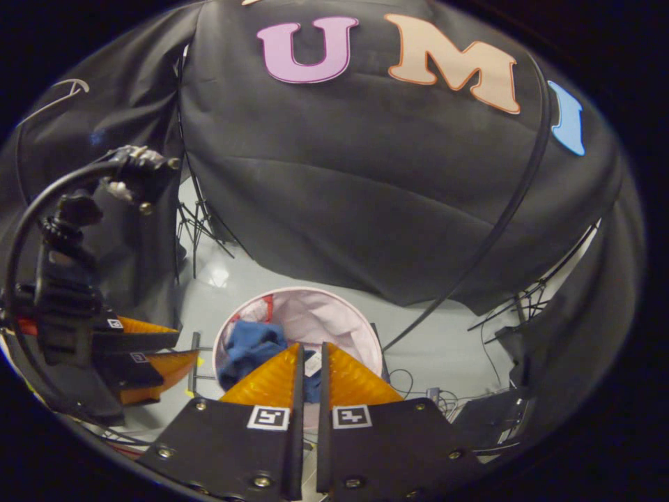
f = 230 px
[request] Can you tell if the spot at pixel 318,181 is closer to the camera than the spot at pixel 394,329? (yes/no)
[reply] Yes
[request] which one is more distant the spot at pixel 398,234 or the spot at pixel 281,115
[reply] spot at pixel 398,234
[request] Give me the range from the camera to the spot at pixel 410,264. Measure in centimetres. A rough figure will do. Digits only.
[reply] 80
